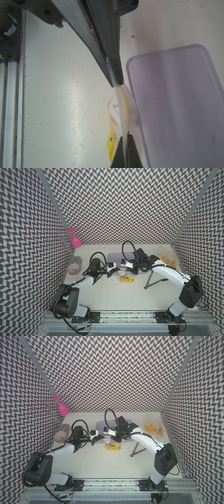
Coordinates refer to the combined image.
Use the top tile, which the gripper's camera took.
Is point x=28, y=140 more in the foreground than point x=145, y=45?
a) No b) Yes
b) Yes
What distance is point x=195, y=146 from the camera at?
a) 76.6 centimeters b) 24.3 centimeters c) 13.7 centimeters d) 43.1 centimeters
b) 24.3 centimeters
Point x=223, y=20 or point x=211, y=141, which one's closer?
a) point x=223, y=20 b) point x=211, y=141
b) point x=211, y=141
